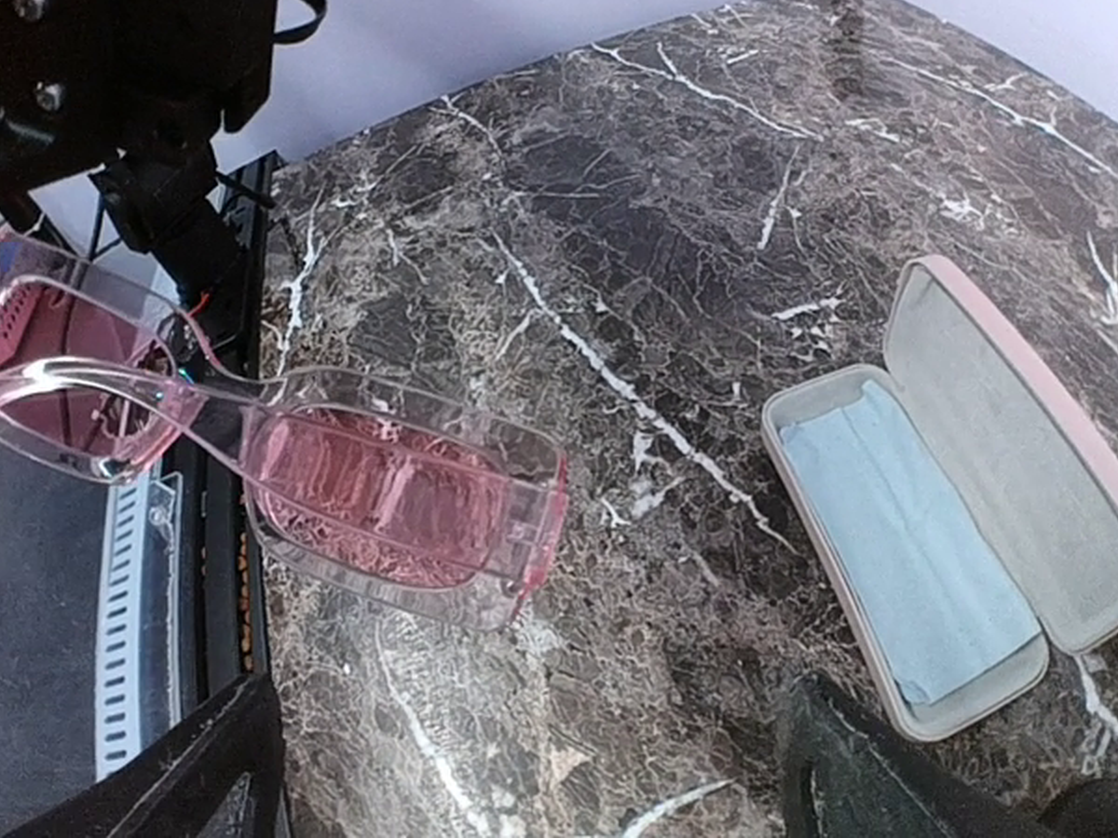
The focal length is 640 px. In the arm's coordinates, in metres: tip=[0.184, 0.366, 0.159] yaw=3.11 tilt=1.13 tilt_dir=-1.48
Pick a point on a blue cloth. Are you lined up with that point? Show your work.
Blue cloth: at (947, 613)
Going straight down, the gripper lands at: (625, 774)
Gap right in the picture ~ 0.134 m
Gap up in the picture ~ 0.041 m
Picture right, in the arm's axes = (cos(yaw), sin(yaw)) = (cos(3.11), sin(3.11)) = (-1.000, 0.032)
Picture up, in the arm's axes = (-sin(yaw), cos(yaw)) = (-0.032, -1.000)
Move = gap right * picture right + gap up * picture up = 0.134 * (-1.000, 0.032) + 0.041 * (-0.032, -1.000) = (-0.135, -0.037) m
Goal = tip + move = (0.184, 0.366) + (-0.135, -0.037) = (0.049, 0.329) m
Distance to move = sqrt((-0.135)**2 + (-0.037)**2) = 0.140 m
Lined up (within 0.02 m)? 0.140 >= 0.02, so no
